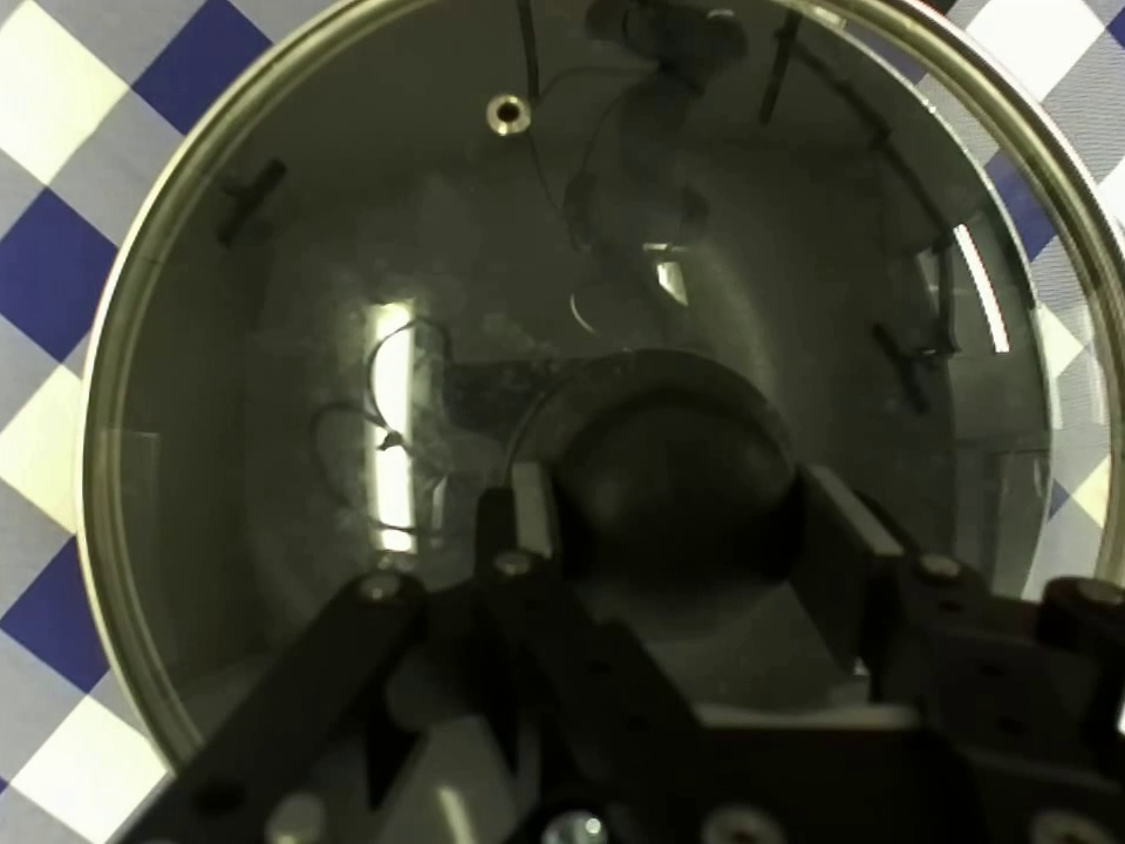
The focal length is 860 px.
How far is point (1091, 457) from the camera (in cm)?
34.7
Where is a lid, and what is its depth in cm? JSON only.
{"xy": [499, 191], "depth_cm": 20.1}
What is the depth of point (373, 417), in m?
0.207
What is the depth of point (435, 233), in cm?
20.2
